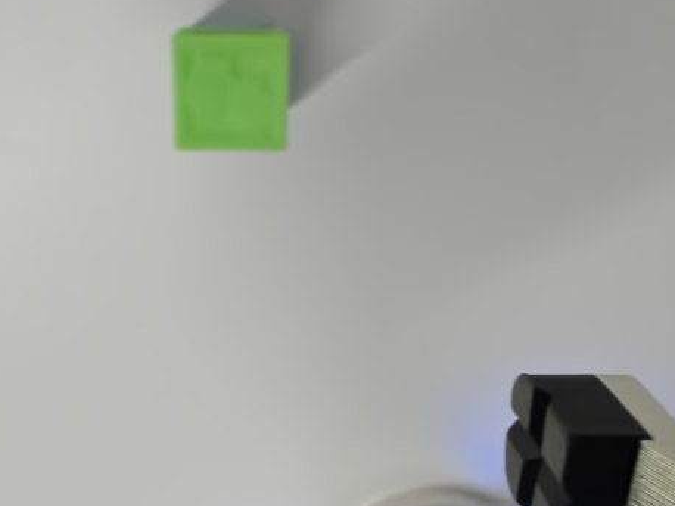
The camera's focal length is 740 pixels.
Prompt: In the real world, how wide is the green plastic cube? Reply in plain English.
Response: About 5.2cm.

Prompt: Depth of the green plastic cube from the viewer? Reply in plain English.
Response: Approximately 34.4cm.

